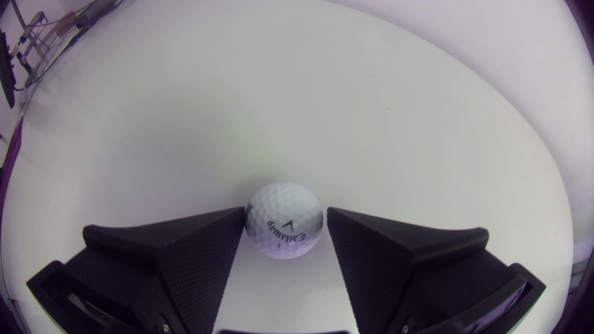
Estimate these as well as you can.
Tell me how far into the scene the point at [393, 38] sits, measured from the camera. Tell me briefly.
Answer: Roughly 22.2 centimetres from the viewpoint.
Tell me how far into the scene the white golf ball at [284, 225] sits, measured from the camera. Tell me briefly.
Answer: Roughly 11.3 centimetres from the viewpoint.
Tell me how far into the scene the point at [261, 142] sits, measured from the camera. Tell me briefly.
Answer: Roughly 15.9 centimetres from the viewpoint.
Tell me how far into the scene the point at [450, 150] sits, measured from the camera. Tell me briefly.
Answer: Roughly 15.5 centimetres from the viewpoint.
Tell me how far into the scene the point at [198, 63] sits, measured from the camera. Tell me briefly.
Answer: Roughly 20.0 centimetres from the viewpoint.
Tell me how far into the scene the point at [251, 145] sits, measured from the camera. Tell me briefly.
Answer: Roughly 15.8 centimetres from the viewpoint.
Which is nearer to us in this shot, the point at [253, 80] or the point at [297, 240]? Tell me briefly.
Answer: The point at [297, 240], it seems.
